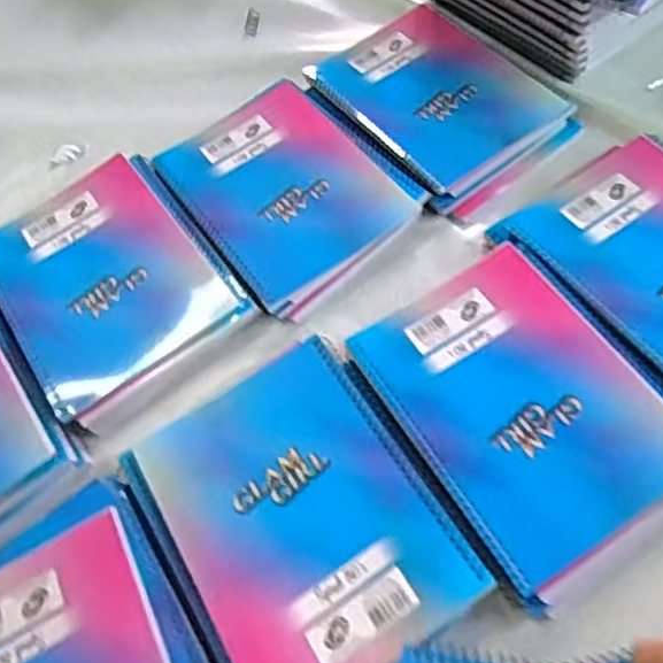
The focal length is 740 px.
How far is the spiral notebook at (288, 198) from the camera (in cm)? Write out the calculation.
Opposite edges: (228, 114), (355, 270)
True size: about 17.0 cm
Size in pixels = sqrt((355 - 228)^2 + (270 - 114)^2) = 201 px
Depth = focal length * true size / size in pixels = 740 * 17.0 / 201 = 62.6 cm
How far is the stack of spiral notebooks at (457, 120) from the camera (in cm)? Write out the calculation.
Opposite edges: (374, 32), (510, 166)
True size: about 17.1 cm
Size in pixels = sqrt((510 - 374)^2 + (166 - 32)^2) = 191 px
Depth = focal length * true size / size in pixels = 740 * 17.1 / 191 = 66.3 cm
